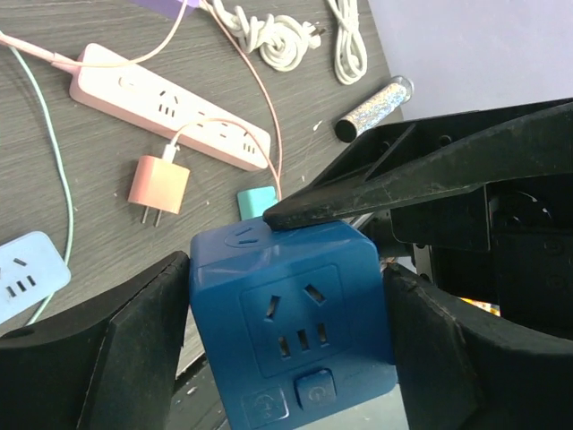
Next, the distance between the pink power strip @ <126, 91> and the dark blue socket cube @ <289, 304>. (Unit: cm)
28.2 centimetres.
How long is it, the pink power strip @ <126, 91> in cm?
20.1 centimetres.
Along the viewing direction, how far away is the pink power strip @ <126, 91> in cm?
32.2 centimetres.
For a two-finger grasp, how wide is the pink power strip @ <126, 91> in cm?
4.8 centimetres.
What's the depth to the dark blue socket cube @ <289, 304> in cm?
11.5 centimetres.
